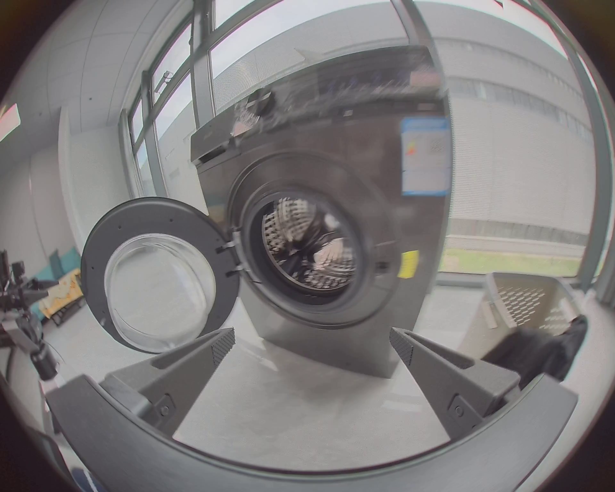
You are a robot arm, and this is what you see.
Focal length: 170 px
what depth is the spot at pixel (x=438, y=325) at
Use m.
Roughly 0.575 meters
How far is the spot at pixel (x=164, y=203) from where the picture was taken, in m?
Roughly 0.297 meters
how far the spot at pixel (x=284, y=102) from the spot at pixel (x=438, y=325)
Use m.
Roughly 0.923 meters
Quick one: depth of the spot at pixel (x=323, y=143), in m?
Roughly 0.231 meters
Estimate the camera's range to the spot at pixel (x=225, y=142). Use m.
Roughly 0.300 meters
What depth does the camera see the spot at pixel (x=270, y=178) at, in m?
Roughly 0.304 meters
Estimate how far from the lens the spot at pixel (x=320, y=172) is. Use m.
Roughly 0.257 meters
